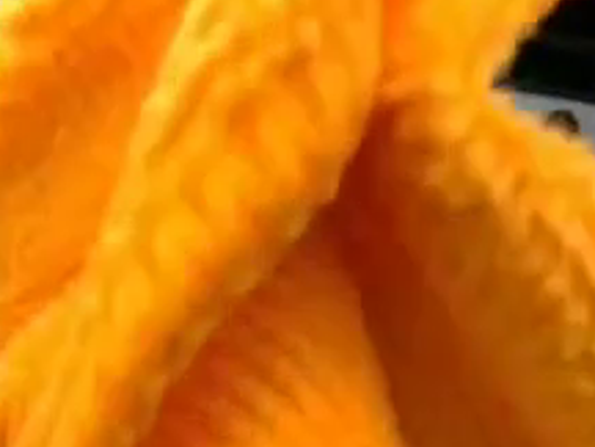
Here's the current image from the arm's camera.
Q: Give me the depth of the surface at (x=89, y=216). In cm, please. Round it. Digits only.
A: 7
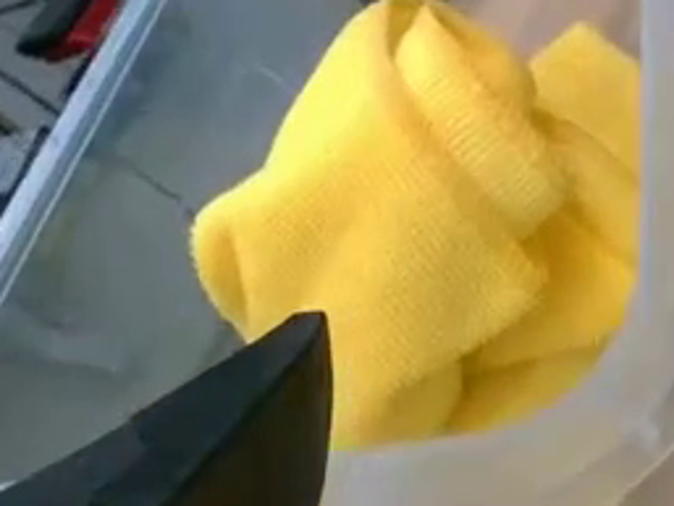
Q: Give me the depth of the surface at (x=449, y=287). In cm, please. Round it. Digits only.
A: 22
